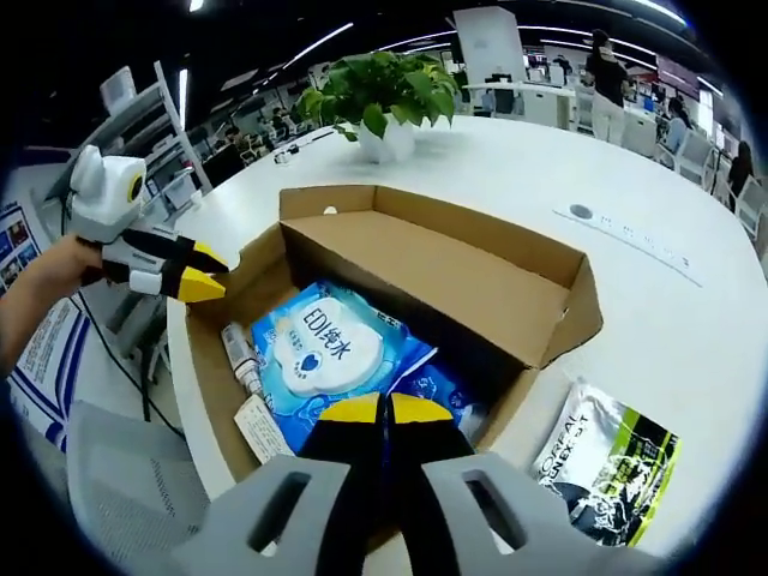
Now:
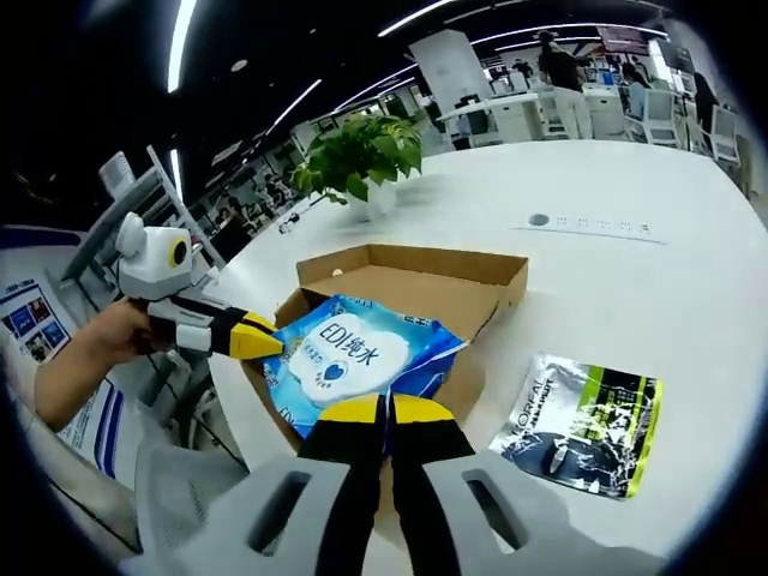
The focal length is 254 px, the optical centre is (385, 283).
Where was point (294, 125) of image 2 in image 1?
[314, 64]
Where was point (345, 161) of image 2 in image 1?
[367, 88]
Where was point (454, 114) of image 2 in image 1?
[482, 87]
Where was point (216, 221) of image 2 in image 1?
[215, 146]
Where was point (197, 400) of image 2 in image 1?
[161, 331]
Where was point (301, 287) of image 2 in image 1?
[281, 222]
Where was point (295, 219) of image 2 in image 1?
[294, 150]
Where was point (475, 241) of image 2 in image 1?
[508, 214]
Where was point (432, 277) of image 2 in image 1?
[456, 244]
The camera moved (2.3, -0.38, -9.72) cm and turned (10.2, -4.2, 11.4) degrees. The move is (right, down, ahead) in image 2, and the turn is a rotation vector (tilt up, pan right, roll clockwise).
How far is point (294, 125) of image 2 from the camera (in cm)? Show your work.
In image 1: (314, 64)
Lens distortion: too large to triangulate
Estimated depth ≈ 530.4 cm
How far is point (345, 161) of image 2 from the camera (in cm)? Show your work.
In image 1: (367, 88)
Lens distortion: too large to triangulate
Estimated depth ≈ 56.7 cm
